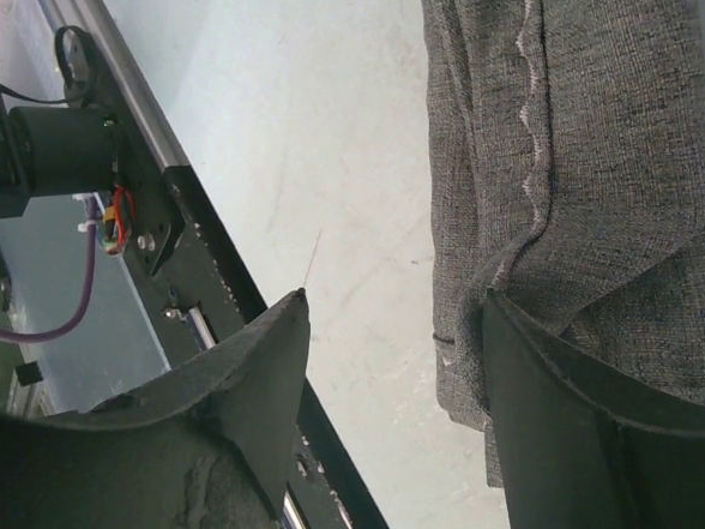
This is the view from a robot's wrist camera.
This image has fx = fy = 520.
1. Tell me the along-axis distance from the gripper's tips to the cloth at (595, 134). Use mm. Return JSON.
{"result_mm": 34}
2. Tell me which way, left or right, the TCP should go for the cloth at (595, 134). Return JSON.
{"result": "right"}
